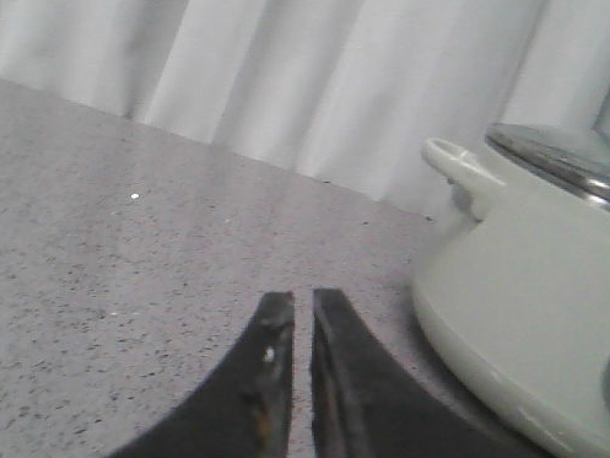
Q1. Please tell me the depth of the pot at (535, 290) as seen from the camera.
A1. 32 centimetres.

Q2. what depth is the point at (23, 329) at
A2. 29 centimetres.

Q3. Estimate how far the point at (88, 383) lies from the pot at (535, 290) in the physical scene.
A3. 22 centimetres.

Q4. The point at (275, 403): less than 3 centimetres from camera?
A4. Nope.

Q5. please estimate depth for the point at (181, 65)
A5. 64 centimetres.

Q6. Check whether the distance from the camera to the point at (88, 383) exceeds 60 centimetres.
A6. Nope.

